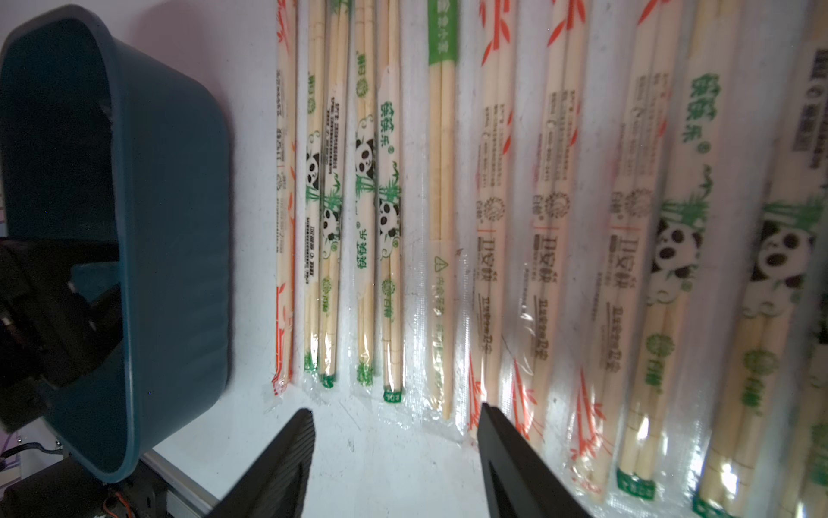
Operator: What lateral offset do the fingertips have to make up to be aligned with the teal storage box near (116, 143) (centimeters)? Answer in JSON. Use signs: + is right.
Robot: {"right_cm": -13.3}
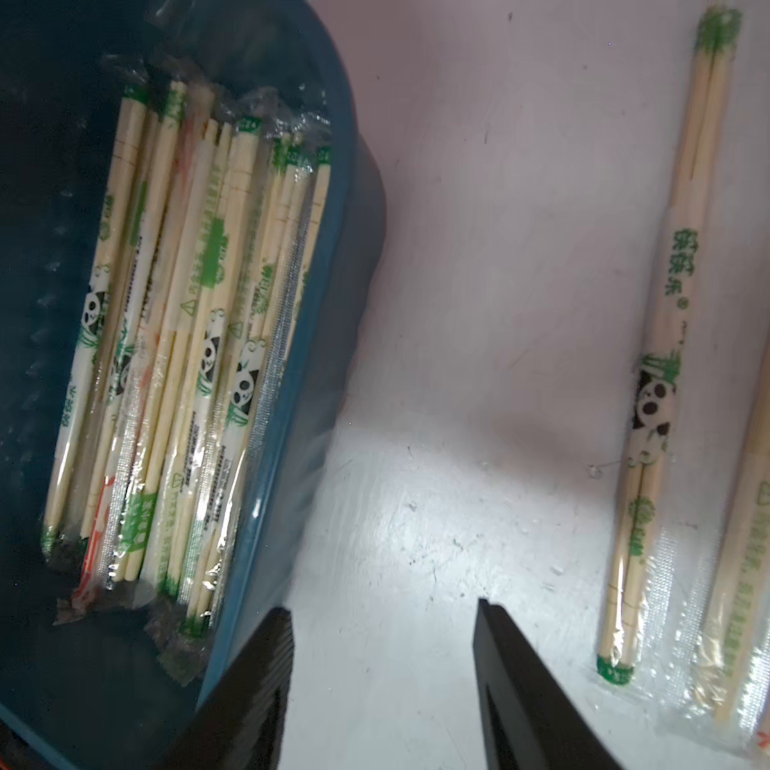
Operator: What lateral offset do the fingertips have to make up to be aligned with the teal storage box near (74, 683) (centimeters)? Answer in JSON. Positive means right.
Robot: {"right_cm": -12.7}
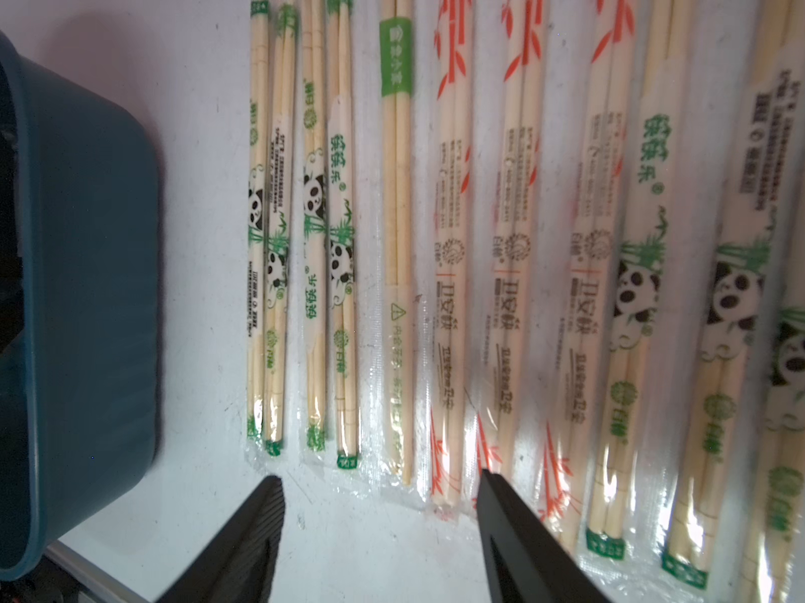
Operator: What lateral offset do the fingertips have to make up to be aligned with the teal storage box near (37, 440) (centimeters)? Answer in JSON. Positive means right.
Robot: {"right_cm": -15.0}
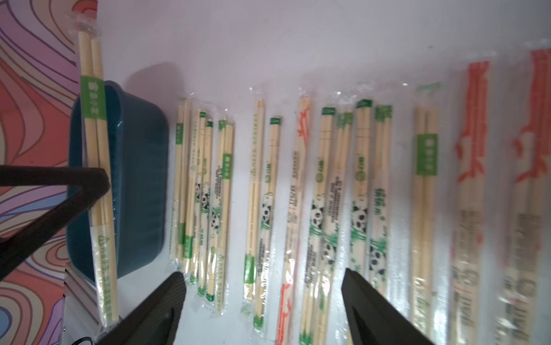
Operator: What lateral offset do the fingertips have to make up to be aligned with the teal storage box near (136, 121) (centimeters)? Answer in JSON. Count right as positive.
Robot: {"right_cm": -16.4}
